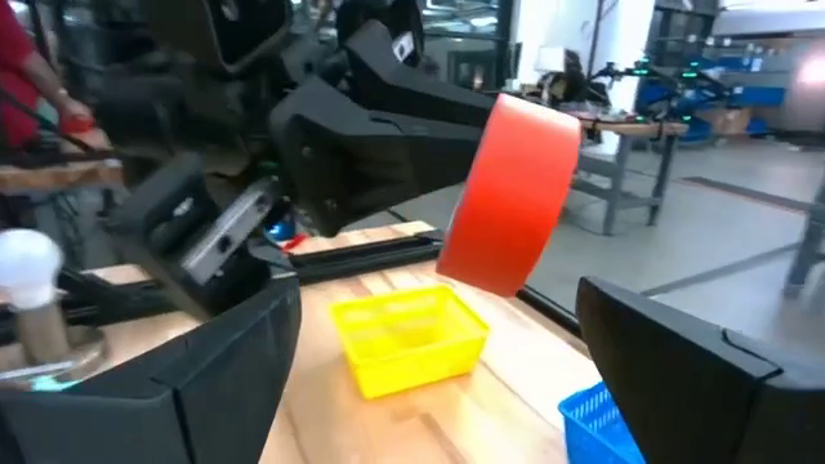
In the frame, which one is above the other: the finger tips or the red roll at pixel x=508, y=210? the red roll at pixel x=508, y=210
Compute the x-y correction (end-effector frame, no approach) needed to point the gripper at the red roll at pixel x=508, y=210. right 1.6 centimetres, up 2.1 centimetres
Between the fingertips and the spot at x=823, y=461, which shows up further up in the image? the fingertips
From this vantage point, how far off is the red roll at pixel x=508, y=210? ~11.2 centimetres
